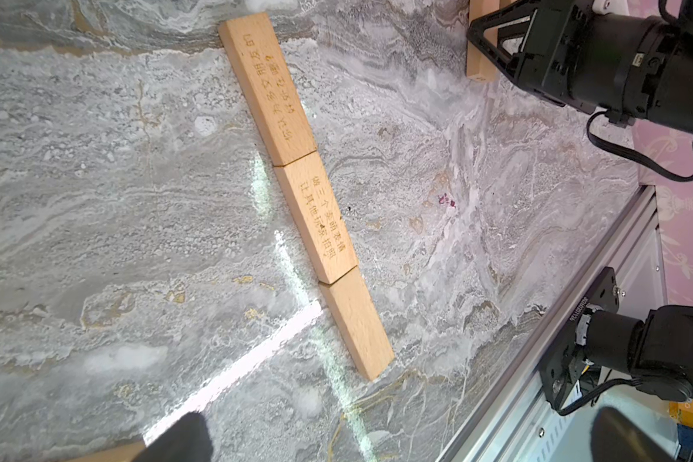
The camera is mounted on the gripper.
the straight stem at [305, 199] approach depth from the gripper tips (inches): 6
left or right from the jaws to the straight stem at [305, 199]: left
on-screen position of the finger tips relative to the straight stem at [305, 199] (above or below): below
